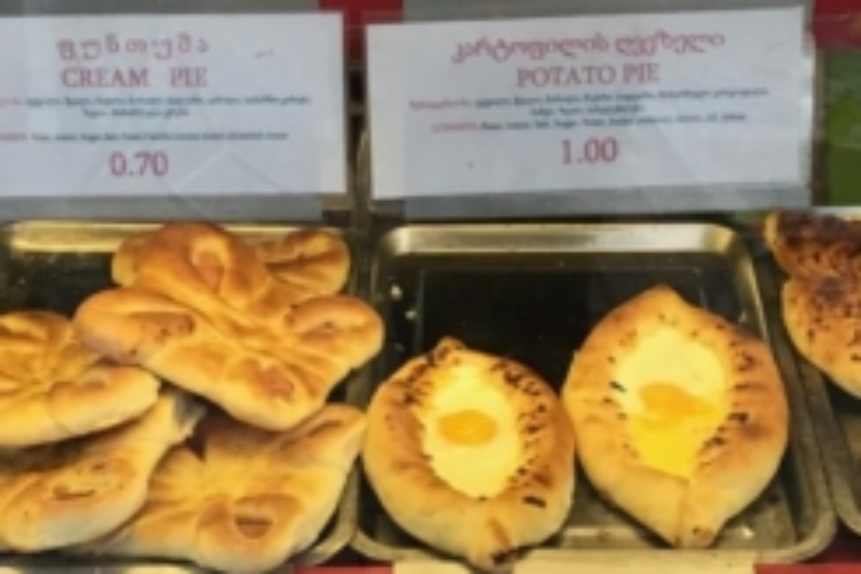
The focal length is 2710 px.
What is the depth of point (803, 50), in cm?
152.2
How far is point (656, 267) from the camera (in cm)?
199.8
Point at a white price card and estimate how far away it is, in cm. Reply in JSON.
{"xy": [593, 106], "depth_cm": 154.3}
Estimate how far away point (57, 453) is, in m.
1.759
